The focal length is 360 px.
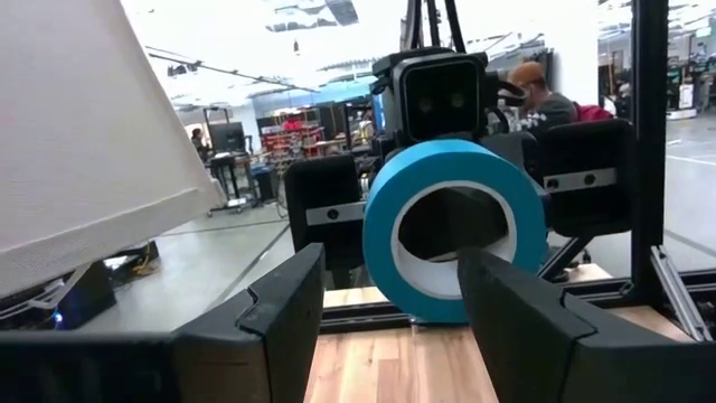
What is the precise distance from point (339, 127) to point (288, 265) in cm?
503.3

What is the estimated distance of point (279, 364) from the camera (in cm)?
6.8

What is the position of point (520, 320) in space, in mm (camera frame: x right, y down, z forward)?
(32, 23, 71)

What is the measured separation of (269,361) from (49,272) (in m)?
0.135

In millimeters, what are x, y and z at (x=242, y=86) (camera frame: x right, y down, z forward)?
(-1756, -1757, 5353)

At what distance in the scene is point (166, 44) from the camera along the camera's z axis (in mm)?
5163

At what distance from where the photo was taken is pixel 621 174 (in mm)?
199

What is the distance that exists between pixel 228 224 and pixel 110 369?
584.9 cm

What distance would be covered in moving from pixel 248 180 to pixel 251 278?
8.111ft

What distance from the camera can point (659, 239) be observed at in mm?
631

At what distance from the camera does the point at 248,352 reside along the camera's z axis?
0.055 metres

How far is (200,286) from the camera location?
11.467ft

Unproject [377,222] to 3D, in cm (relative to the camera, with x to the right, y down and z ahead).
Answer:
(0.5, 0.5, 11.6)

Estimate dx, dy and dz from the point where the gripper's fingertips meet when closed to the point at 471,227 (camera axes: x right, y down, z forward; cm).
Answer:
(3.1, -1.1, 2.5)

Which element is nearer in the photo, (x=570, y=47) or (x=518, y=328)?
(x=518, y=328)

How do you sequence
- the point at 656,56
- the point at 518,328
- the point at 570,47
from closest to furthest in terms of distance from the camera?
the point at 518,328 < the point at 656,56 < the point at 570,47

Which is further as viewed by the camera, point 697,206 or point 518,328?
point 697,206

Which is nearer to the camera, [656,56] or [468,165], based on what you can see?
[468,165]

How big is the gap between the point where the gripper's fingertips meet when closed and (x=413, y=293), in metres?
0.018

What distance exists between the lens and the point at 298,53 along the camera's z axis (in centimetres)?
525.6

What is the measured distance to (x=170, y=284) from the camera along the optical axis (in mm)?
3684

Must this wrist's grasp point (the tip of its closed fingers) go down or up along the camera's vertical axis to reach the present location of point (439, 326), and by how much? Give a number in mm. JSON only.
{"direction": "down", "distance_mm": 218}

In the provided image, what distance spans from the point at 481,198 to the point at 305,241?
106 mm

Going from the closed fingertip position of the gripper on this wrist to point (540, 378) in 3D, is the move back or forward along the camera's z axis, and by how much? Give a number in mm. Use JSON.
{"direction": "back", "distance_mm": 44}

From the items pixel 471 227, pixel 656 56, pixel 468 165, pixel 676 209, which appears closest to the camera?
pixel 468 165

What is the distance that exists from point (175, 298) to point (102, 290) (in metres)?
0.701

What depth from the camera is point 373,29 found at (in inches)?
203.15
